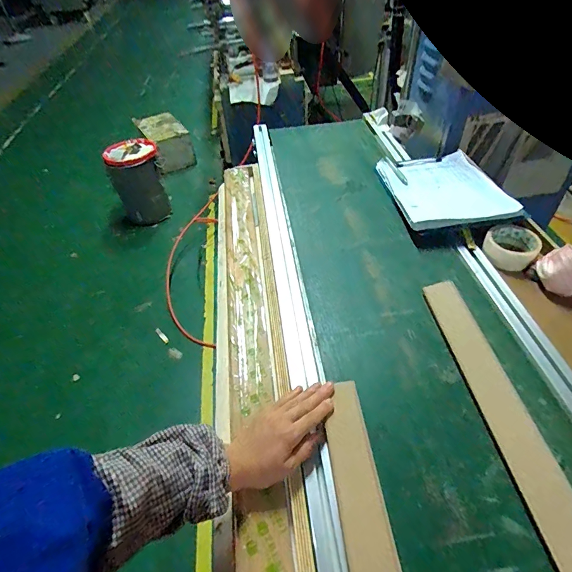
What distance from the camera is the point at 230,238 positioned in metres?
0.821

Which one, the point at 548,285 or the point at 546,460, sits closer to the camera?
the point at 546,460

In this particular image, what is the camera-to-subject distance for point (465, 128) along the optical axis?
3.353 feet

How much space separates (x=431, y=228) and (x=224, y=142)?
218.0 cm

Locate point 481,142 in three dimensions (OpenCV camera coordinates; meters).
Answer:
(0.572, -0.421, 1.071)

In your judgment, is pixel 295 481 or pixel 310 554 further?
pixel 295 481

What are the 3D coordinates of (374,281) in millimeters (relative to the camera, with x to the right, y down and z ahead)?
(165, -9, 685)

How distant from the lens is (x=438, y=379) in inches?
20.89

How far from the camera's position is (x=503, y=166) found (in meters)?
1.158

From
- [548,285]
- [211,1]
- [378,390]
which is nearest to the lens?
[378,390]

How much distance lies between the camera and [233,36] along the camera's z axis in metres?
2.294

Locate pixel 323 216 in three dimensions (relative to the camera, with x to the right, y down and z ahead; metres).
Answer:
(0.085, -0.160, 0.839)

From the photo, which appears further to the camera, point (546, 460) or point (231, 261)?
point (231, 261)

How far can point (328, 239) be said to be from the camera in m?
0.776

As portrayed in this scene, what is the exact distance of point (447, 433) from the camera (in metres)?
0.478

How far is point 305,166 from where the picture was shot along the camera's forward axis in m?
1.013

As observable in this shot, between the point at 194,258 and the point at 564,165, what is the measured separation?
1878 mm

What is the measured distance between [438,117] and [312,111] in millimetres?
1705

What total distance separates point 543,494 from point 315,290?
413 millimetres

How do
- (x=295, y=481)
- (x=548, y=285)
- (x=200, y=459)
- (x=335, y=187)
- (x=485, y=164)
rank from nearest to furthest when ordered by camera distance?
1. (x=200, y=459)
2. (x=295, y=481)
3. (x=548, y=285)
4. (x=335, y=187)
5. (x=485, y=164)

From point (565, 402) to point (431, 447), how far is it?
0.644 ft

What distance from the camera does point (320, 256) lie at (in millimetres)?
740

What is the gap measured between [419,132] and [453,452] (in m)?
0.885
